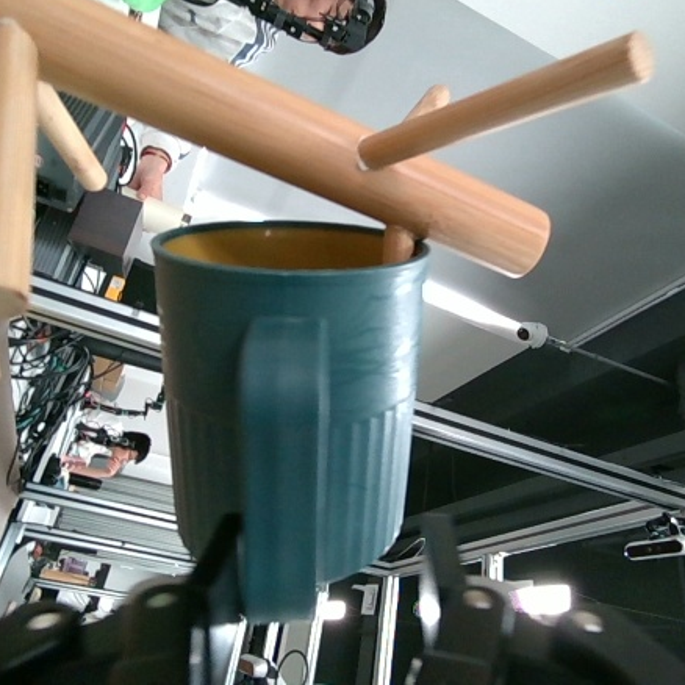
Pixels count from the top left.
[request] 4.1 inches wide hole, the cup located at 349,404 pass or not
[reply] Yes.
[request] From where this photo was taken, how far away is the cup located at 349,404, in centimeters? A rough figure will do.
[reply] Approx. 15 centimeters.
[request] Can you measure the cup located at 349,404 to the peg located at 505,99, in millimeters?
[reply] Approx. 79 millimeters.
